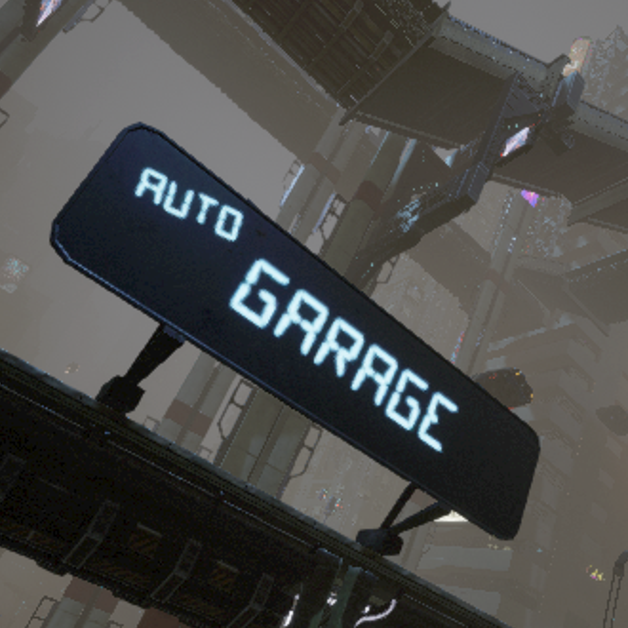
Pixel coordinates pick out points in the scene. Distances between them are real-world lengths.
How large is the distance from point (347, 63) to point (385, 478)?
181 feet

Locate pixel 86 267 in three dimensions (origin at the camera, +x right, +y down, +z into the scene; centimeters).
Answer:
(-239, -44, 697)

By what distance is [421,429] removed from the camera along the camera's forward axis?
28.6 ft

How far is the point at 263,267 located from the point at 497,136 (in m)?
16.2

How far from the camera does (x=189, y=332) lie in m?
7.34

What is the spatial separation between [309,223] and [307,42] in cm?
1604

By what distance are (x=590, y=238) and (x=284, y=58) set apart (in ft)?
97.8

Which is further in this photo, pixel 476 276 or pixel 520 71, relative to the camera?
pixel 476 276

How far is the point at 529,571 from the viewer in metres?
38.6

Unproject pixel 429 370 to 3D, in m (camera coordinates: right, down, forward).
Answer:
(1.77, 0.88, 9.08)

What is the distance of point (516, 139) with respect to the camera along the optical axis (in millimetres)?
20862

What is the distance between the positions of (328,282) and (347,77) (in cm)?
1595

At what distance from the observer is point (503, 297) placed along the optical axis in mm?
45333

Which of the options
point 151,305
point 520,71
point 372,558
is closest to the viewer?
point 151,305

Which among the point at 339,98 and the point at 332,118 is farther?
the point at 332,118

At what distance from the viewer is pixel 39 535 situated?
27.2ft

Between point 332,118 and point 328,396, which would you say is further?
point 332,118

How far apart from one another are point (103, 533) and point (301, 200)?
31.2 m

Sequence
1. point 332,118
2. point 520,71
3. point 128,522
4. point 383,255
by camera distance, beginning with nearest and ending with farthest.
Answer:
point 128,522, point 383,255, point 520,71, point 332,118

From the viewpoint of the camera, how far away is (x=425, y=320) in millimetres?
76908

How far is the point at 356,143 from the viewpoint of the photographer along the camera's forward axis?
4158 cm

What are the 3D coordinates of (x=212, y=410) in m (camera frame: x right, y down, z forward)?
(-5.11, 5.08, 31.51)

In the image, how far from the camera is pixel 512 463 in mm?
9499
